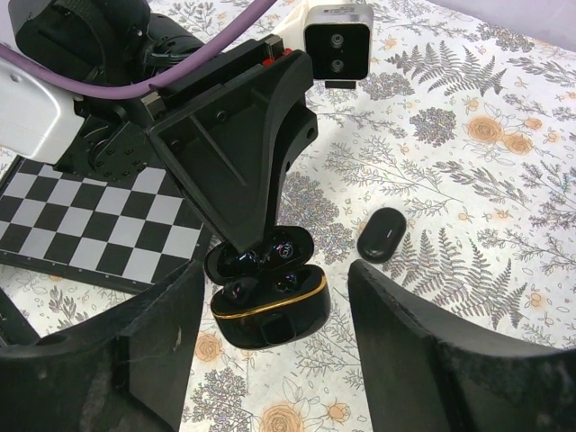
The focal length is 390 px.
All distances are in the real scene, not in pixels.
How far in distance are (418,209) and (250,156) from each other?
29.6 centimetres

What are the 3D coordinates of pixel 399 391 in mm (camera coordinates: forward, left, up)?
(94, -27, -42)

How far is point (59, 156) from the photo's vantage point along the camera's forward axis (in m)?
0.270

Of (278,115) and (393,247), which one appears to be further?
(393,247)

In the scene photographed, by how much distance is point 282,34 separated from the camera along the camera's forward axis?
238 millimetres

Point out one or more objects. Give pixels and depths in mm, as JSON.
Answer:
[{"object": "charging case", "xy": [270, 317], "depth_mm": 170}, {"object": "checkerboard", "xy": [100, 225], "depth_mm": 458}, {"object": "floral tablecloth", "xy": [478, 136], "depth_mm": 482}]

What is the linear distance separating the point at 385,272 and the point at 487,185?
160mm

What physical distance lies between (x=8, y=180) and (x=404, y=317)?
0.585 m

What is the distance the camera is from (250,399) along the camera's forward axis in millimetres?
372

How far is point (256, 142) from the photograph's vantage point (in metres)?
0.207

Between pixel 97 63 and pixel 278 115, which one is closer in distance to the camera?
pixel 278 115

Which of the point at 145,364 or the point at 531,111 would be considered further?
the point at 531,111

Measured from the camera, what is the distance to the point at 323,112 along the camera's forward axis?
0.527 meters

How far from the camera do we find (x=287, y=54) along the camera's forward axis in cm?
22.2

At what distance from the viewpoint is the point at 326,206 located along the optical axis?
0.460m

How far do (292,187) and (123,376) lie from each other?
1.336 feet

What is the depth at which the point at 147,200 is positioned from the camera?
0.467 m

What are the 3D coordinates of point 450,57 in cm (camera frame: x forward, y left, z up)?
(54.8, -22.6, 22.1)
